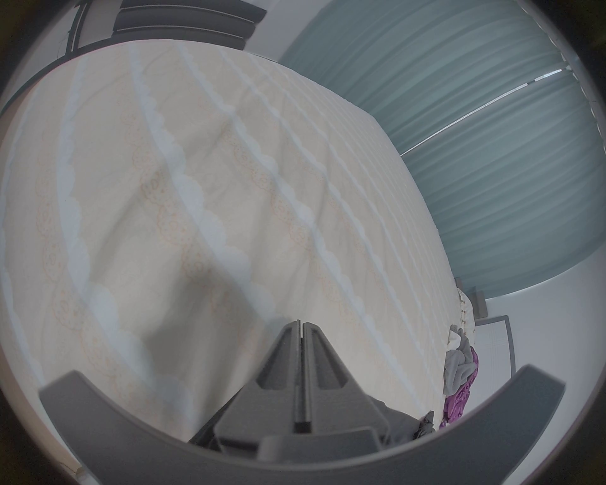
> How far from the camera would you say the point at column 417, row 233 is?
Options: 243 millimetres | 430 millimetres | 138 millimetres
430 millimetres
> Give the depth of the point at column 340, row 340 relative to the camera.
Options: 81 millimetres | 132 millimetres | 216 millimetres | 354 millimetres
132 millimetres
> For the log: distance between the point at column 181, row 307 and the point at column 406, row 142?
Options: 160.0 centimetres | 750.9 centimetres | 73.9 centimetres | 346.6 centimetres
160.0 centimetres
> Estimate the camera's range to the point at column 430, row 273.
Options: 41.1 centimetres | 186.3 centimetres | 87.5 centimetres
41.1 centimetres
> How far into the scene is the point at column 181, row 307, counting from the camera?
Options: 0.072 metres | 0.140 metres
0.072 metres
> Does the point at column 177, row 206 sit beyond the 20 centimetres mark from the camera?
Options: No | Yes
No
